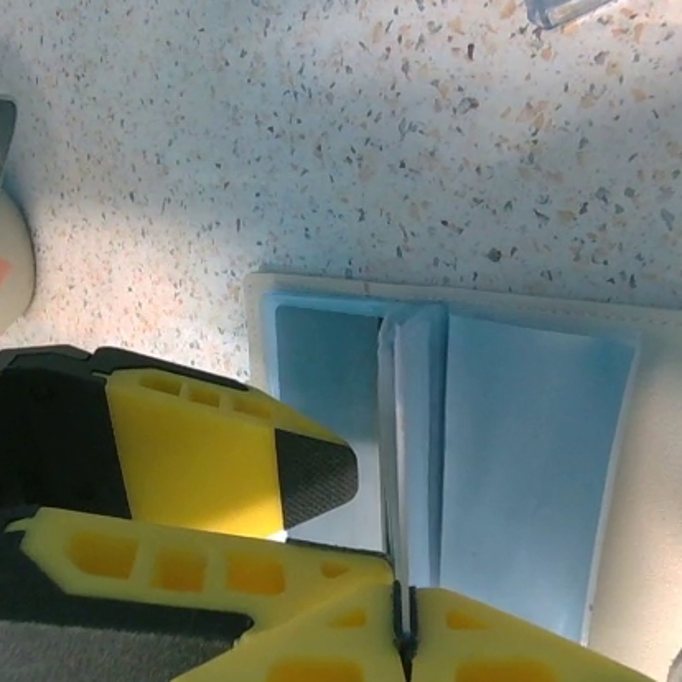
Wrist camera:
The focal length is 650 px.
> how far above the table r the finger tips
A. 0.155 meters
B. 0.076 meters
B
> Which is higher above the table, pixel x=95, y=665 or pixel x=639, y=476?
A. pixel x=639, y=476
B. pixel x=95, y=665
B
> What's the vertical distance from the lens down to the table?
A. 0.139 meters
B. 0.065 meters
A
